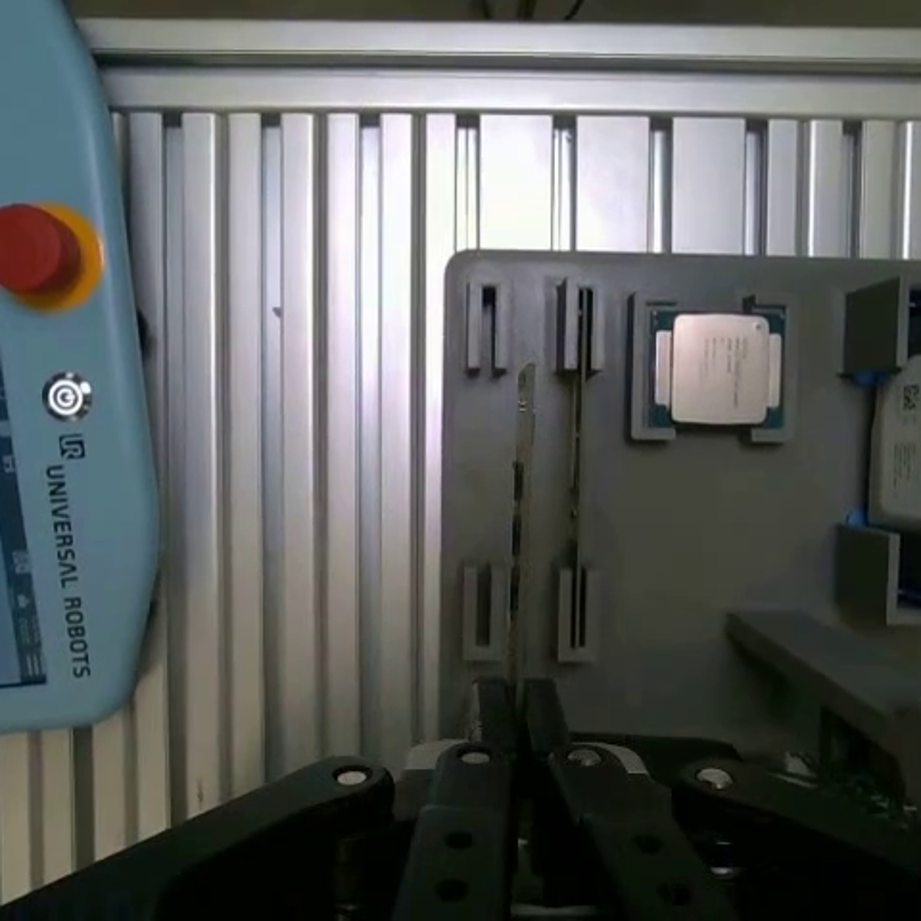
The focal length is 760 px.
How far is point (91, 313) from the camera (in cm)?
26.7
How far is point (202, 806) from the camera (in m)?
0.31
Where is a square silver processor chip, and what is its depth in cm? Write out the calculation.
Pixel: (718, 375)
Edges: (717, 315), (717, 425)
Span in the image = 425 − 315 = 110 px
Physical span ≈ 4.2 cm
Depth = focal length × physical span ÷ span in the image = 760 × 4.2 ÷ 110 = 29.0 cm
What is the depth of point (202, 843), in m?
0.08
